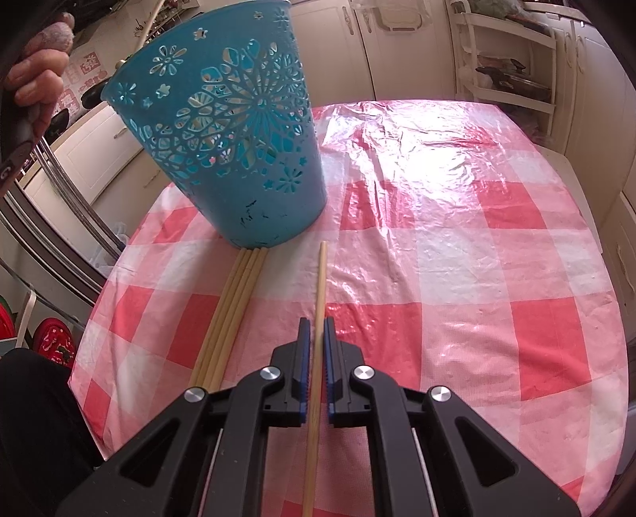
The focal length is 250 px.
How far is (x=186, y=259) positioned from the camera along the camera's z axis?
201mm

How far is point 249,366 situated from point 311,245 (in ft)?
0.297

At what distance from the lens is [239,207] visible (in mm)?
145

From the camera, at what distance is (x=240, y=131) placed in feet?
0.352

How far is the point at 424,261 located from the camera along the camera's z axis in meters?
0.138

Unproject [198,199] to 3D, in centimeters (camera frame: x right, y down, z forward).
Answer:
(-7.8, -4.3, 14.1)

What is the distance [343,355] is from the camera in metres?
0.093

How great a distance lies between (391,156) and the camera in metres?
0.209

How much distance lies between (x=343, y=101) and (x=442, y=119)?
2.921 feet

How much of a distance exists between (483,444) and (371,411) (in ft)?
0.124

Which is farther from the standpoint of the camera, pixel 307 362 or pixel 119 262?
pixel 119 262

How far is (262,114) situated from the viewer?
0.352ft

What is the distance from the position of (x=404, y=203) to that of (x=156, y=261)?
24.1 centimetres

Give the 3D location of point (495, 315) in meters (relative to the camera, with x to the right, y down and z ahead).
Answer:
(0.095, 0.027, 0.105)

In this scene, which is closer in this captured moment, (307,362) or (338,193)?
(307,362)

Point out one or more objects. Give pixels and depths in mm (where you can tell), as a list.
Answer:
- basket (239, 139): 110 mm
- dark sleeve (36, 418)
- checked tablecloth (437, 278): 129 mm

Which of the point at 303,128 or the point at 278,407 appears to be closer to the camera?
the point at 278,407

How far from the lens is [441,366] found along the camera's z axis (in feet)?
0.328
